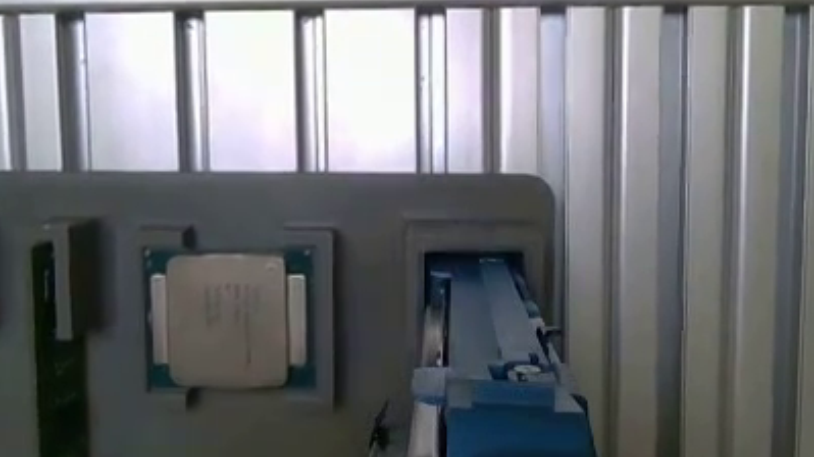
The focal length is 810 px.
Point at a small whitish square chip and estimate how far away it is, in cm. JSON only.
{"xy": [225, 300], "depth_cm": 24.8}
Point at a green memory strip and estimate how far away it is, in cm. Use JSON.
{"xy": [58, 358], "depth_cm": 24.7}
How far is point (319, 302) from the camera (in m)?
0.252
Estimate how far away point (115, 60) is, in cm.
26.4
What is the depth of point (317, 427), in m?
0.264
